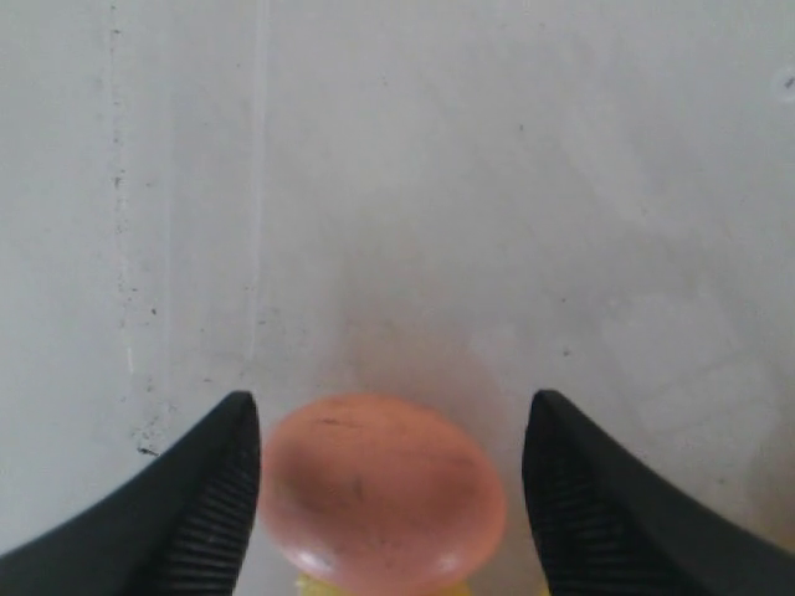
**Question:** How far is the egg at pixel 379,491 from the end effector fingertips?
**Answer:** 1.3 centimeters from the fingertips.

